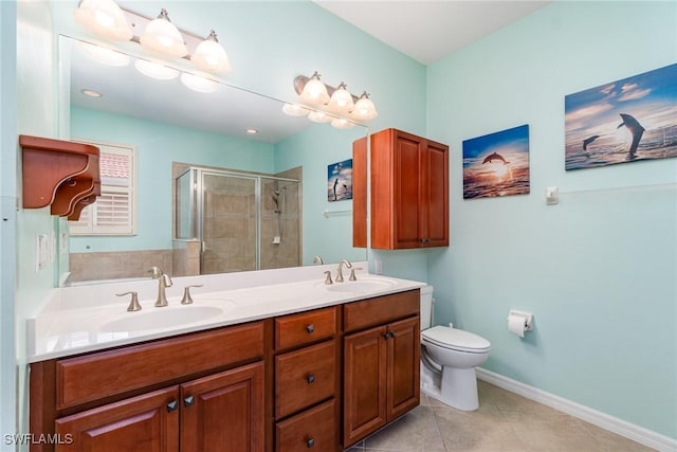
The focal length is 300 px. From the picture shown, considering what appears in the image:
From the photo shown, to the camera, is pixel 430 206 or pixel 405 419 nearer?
pixel 405 419

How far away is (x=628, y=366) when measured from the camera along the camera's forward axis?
5.76 feet

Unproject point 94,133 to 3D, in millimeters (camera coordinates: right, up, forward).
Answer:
(-1113, 420, 1353)

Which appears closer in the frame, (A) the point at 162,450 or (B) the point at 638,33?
(A) the point at 162,450

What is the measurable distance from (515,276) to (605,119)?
1.17 meters

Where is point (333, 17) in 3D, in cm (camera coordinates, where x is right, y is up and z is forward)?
(-3, 152, 216)

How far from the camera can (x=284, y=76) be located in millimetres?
1931

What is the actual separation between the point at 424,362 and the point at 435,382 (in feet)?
0.50

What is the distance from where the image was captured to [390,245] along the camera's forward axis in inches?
85.6

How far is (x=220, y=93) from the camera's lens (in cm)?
168

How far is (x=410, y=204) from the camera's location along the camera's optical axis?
2301 mm

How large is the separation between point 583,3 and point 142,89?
2720mm

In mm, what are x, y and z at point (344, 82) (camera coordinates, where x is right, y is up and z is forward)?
(44, 1079, 2223)

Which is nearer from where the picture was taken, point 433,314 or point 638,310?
point 638,310

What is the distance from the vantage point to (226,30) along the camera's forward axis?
66.1 inches

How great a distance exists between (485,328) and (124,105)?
2.82m

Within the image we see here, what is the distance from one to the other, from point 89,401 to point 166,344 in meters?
0.24

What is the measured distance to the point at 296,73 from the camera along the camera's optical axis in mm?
1986

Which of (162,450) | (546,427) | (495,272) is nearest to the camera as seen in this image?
(162,450)

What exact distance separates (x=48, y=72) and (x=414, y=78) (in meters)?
2.54

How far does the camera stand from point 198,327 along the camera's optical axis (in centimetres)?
107

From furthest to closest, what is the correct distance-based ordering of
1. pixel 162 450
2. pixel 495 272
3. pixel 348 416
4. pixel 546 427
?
pixel 495 272 → pixel 546 427 → pixel 348 416 → pixel 162 450

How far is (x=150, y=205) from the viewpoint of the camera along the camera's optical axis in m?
1.47
